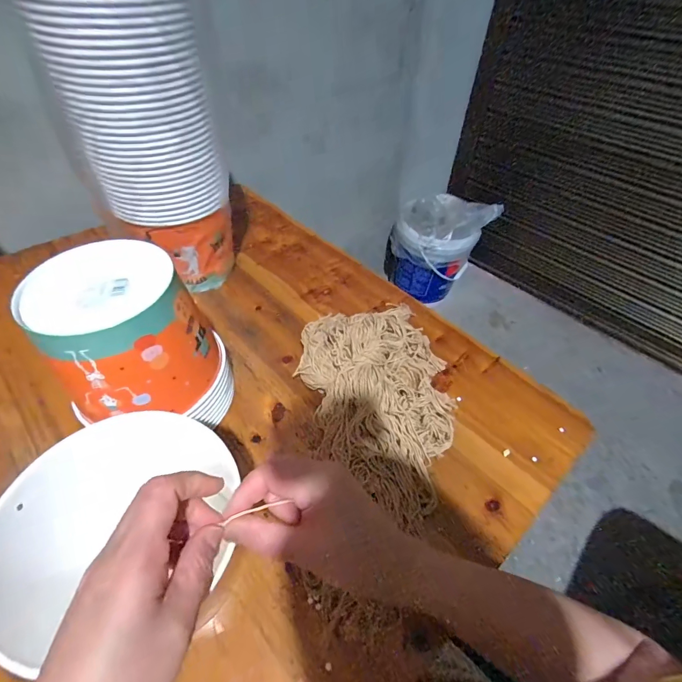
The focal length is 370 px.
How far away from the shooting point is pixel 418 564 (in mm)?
330

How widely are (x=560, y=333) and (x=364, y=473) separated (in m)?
1.35

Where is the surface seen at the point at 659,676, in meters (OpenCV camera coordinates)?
(0.212, 0.224, 0.243)

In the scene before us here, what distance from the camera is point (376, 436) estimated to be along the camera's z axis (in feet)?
1.27

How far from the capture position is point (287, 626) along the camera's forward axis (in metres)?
0.32

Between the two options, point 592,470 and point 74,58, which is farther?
point 592,470

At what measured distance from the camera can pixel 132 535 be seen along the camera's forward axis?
18.7 centimetres

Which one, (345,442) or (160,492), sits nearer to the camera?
(160,492)

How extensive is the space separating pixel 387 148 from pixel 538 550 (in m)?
1.40

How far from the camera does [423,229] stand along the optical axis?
1297 mm

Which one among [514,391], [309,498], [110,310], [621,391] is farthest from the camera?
[621,391]

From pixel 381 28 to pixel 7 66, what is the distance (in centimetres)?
100.7

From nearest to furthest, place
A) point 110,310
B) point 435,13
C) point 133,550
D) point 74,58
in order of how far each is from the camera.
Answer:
point 133,550 < point 110,310 < point 74,58 < point 435,13

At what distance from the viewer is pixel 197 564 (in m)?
0.21

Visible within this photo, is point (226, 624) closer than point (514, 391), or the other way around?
point (226, 624)

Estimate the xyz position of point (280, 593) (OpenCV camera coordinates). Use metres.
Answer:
(-0.056, 0.233, 0.336)

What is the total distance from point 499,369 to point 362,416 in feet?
0.75

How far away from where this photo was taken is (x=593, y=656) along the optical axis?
0.844 feet

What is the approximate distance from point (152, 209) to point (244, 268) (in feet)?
0.61

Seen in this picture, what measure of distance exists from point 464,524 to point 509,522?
0.05m

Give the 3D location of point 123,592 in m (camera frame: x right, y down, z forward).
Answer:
(-0.103, 0.119, 0.173)

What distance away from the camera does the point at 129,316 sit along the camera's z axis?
31.4cm

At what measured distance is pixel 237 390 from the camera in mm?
483
